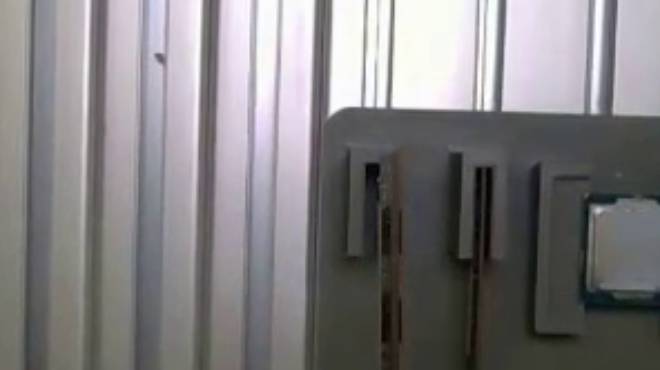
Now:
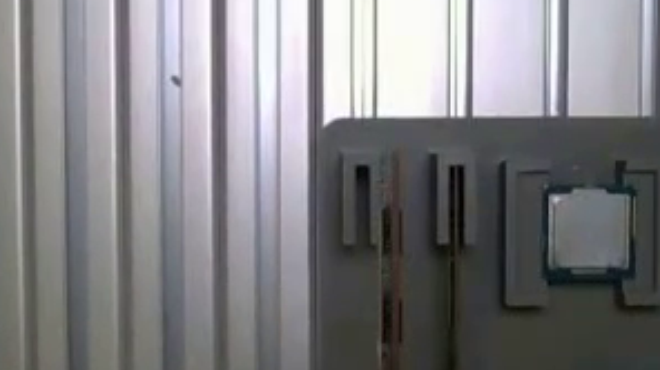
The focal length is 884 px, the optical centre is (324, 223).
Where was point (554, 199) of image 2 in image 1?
[595, 210]
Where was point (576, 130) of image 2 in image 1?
[622, 131]
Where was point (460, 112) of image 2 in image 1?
[487, 105]
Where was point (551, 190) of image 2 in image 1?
[593, 200]
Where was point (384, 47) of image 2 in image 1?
[403, 27]
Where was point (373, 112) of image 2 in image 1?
[387, 102]
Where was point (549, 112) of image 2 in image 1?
[591, 109]
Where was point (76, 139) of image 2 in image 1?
[42, 121]
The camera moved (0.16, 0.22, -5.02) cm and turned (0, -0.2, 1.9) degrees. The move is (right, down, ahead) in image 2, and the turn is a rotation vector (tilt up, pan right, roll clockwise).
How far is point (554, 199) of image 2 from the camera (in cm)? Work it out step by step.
In image 1: (595, 210)
Lens distortion: small
Without the rotation = (595, 210) rotated by (0, 0.2, -1.9) degrees = (598, 201)
Parallax in x = 598 − 554 = 44 px
Pixels from centre = 598 − 324 = 274 px
Depth = (focal length × move right − pixels from centre × move ahead) / parallax = (884 × 0.16 − 274 × (-5.02)) / 44 = (141.44 − (-1375.48)) / 44 = 1516.92 / 44 = 34.5 cm
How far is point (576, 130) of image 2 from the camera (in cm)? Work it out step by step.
In image 1: (622, 131)
Lens distortion: small
Without the rotation = (622, 131) rotated by (0, 0.2, -1.9) degrees = (622, 121)
Parallax in x = 622 − 576 = 46 px
Pixels from centre = 622 − 324 = 298 px
Depth = (focal length × move right − pixels from centre × move ahead) / parallax = (884 × 0.16 − 298 × (-5.02)) / 46 = (141.44 − (-1495.96)) / 46 = 1637.4 / 46 = 35.6 cm
